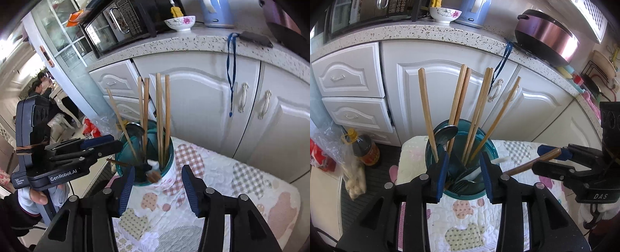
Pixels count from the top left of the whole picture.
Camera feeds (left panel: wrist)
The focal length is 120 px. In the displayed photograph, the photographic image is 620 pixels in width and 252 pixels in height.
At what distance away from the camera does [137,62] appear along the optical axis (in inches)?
15.72

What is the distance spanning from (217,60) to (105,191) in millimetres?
343

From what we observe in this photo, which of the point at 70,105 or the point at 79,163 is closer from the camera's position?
the point at 79,163

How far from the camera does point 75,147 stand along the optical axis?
0.166 metres

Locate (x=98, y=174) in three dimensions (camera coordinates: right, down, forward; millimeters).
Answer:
(-561, 363, 1029)

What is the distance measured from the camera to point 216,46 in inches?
7.30

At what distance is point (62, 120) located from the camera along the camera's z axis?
151.8 centimetres

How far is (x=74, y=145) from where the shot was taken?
0.165m

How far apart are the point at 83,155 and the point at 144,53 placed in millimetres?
362

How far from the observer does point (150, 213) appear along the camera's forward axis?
0.256 m

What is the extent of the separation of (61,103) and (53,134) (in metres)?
0.950

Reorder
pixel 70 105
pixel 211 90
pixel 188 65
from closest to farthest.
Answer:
pixel 188 65
pixel 211 90
pixel 70 105

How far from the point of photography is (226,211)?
0.062 m

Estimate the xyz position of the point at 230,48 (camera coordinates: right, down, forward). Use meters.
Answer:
(0.161, -0.195, 0.167)

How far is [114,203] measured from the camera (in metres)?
0.070

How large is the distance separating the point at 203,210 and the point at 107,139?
17.9 cm

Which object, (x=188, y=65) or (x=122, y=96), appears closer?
(x=188, y=65)
